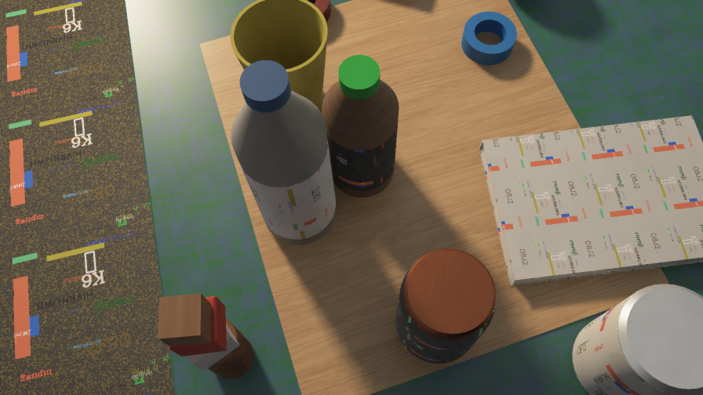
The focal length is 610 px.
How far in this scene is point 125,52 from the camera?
5.507 feet

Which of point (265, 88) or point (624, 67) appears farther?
point (624, 67)

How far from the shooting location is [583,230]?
1.741 feet

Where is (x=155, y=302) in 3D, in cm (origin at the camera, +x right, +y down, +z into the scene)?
(-44.5, 23.8, 139.3)

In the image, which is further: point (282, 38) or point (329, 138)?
point (282, 38)

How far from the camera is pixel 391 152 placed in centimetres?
51.5

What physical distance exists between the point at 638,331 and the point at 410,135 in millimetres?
275

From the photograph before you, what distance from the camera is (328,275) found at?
539 millimetres

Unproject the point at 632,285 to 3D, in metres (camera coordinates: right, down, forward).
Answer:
(0.242, 0.076, 0.527)

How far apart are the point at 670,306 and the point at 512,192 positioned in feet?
0.56

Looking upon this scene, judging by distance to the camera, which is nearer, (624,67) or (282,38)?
(282,38)

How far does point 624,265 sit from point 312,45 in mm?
337

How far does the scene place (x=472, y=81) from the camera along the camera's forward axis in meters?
0.62

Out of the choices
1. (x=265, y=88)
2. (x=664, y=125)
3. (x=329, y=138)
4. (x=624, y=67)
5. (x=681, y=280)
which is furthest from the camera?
(x=624, y=67)

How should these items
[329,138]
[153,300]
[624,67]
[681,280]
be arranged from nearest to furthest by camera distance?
[329,138], [681,280], [624,67], [153,300]

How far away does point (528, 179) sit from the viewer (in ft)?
1.81

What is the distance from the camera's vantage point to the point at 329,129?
47.7 centimetres

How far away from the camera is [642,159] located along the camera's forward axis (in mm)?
557

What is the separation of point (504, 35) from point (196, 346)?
17.07 inches

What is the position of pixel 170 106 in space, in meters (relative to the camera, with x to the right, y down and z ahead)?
(-0.182, -0.091, 0.616)

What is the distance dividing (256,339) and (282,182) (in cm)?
16.2

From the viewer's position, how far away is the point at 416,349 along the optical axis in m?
0.48

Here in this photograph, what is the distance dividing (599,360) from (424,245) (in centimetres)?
17.1
